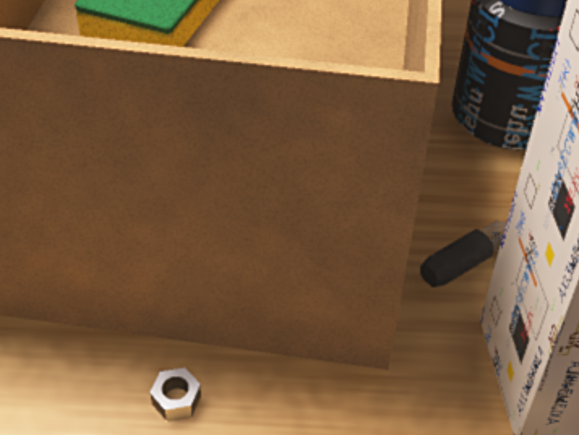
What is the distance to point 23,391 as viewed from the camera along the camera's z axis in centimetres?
41.8

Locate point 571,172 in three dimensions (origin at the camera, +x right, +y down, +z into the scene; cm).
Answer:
(9.9, -1.6, 32.5)

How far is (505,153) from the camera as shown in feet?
1.75

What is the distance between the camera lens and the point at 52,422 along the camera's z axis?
40.8 centimetres

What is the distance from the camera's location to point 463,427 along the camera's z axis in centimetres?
41.3

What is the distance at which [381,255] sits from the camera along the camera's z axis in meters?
0.38

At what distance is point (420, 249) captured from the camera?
0.48 meters

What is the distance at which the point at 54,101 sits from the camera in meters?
0.34

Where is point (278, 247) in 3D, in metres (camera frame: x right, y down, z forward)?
(-0.005, 0.012, 0.380)

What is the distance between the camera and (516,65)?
487mm

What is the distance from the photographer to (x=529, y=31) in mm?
469
